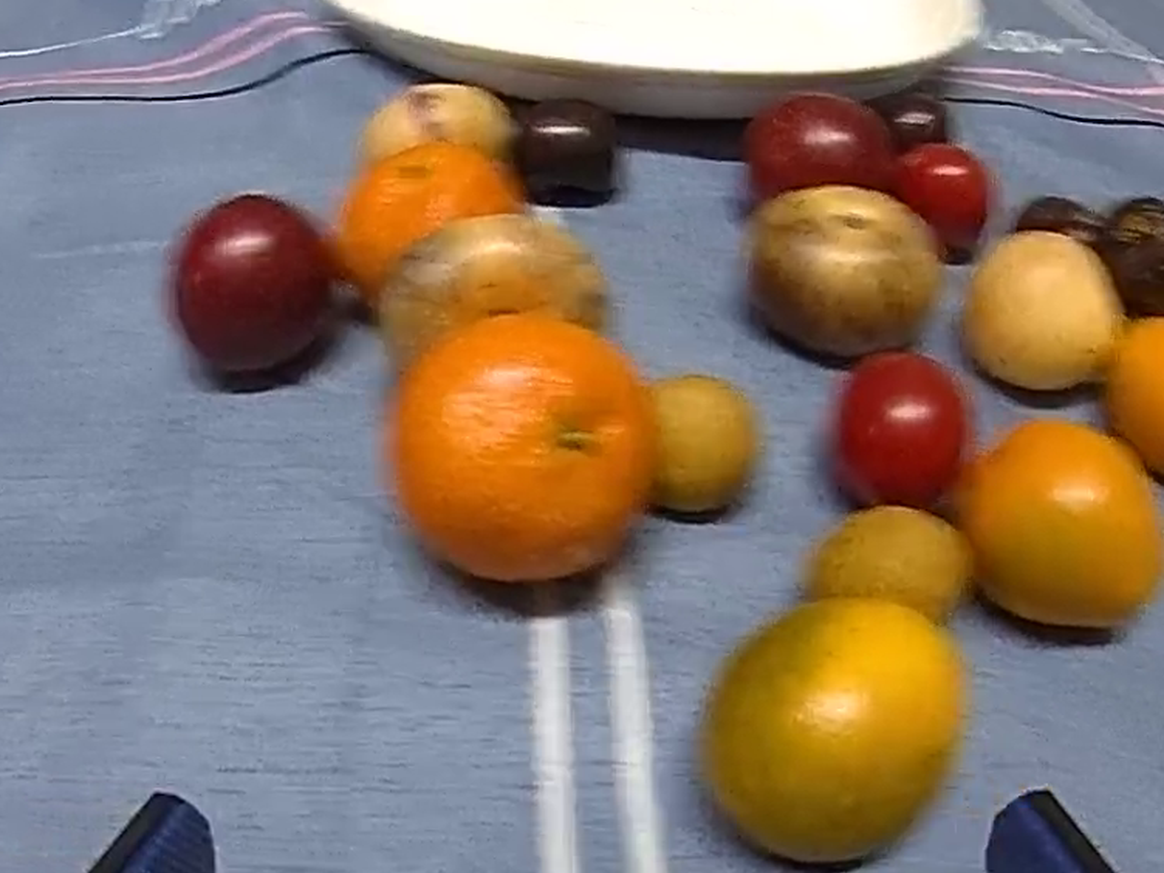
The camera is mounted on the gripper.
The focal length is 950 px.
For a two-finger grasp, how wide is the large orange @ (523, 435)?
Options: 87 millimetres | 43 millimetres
43 millimetres

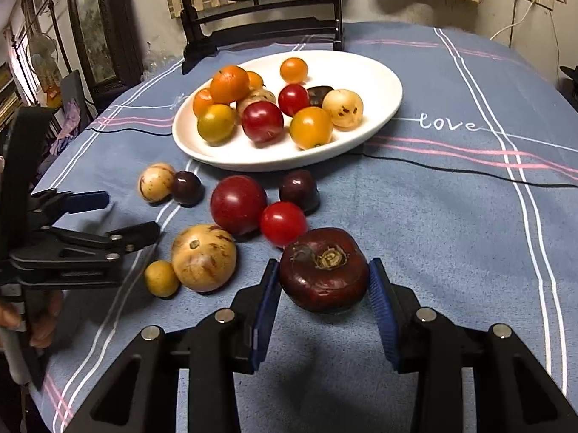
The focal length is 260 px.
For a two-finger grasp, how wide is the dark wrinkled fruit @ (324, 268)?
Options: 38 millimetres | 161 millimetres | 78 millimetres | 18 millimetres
38 millimetres

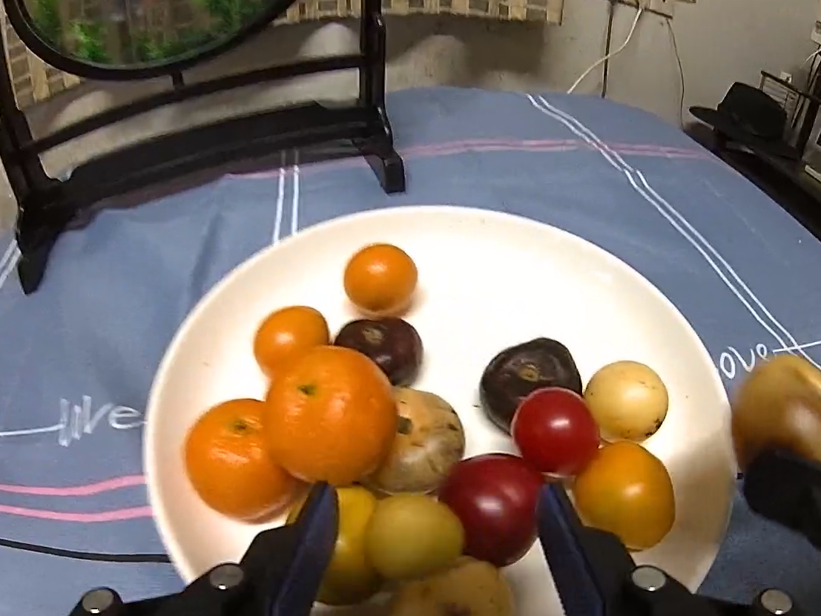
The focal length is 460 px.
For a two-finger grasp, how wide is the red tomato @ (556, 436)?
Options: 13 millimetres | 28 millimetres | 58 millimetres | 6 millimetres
28 millimetres

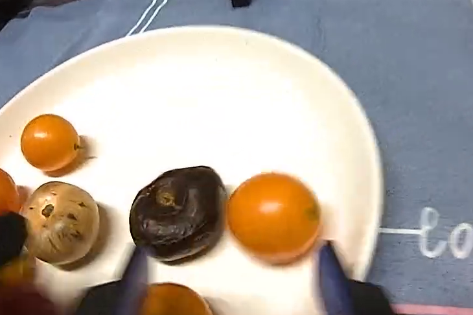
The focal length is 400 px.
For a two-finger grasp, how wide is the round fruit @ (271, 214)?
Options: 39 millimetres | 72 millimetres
39 millimetres

